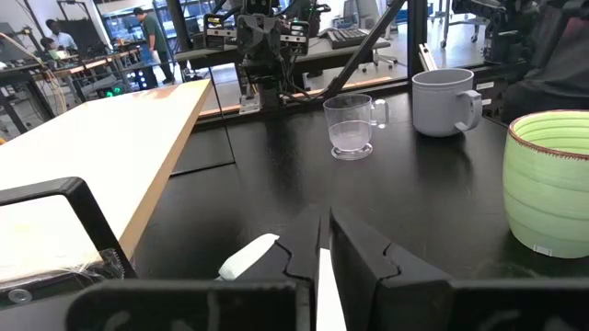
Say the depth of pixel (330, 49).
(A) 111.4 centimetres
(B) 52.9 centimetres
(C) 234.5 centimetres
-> A
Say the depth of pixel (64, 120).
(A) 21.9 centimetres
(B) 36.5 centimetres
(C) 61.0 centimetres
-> B
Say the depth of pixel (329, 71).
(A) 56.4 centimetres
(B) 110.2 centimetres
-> B
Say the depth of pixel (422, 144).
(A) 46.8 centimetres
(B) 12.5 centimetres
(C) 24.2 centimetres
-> A
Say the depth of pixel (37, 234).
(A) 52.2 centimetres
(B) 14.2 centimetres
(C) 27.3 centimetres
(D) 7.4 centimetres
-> B
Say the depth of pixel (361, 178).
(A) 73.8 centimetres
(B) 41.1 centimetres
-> B
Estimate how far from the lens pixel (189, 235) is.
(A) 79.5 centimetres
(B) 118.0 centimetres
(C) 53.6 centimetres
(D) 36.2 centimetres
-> D
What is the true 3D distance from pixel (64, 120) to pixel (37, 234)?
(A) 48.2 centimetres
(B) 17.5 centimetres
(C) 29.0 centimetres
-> C
